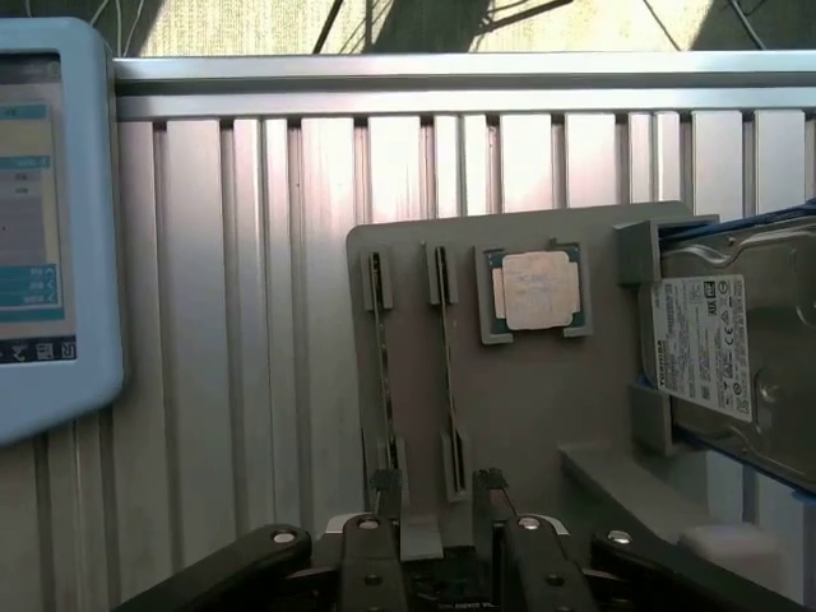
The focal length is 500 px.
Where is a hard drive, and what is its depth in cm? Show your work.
Location: (727, 344)
Edges: (728, 223), (728, 453)
Apparent size = 453 - 223 = 230 px
Actual size ≈ 10.3 cm
Distance from the camera = focal length × actual size / apparent size = 500 × 10.3 / 230 = 22.4 cm
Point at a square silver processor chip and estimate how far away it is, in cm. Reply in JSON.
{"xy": [541, 290], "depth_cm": 28.4}
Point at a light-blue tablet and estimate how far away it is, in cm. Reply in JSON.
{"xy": [45, 218], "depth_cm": 26.6}
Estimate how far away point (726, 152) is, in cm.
30.7
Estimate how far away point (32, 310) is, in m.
0.265
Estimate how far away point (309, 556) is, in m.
0.094
